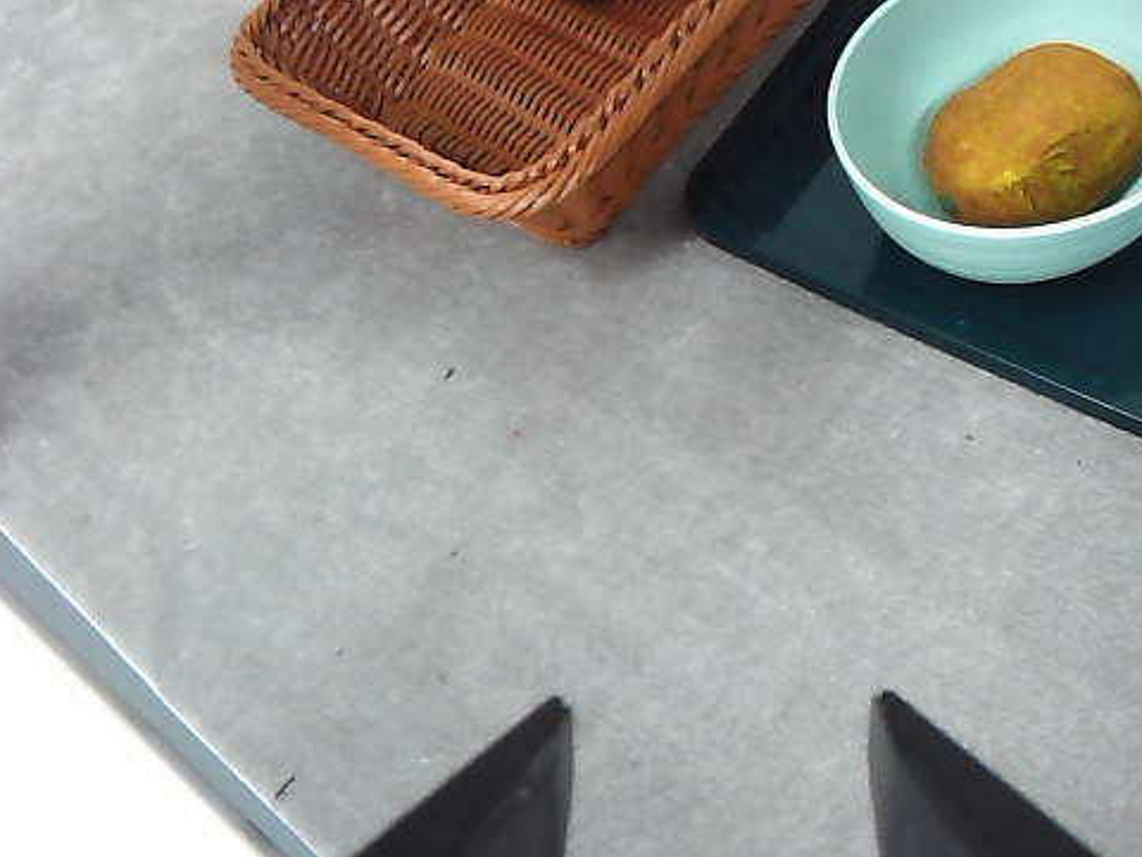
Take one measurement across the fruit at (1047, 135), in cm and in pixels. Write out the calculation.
Actual size ≈ 6.9 cm
Opposite edges: (945, 203), (1134, 79)
Apparent size = √((1134 - 945)² + (203 - 79)²) = 226 px
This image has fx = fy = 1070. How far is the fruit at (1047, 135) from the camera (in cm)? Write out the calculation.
Distance from the camera = focal length · actual size / apparent size = 1070 · 6.9 / 226 = 32.7 cm
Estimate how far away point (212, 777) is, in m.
0.361
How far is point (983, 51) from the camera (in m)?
0.380
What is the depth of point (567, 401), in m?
0.393
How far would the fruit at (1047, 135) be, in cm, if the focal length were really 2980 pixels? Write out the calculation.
Distance from the camera = focal length · actual size / apparent size = 2980 · 6.9 / 226 = 91.0 cm
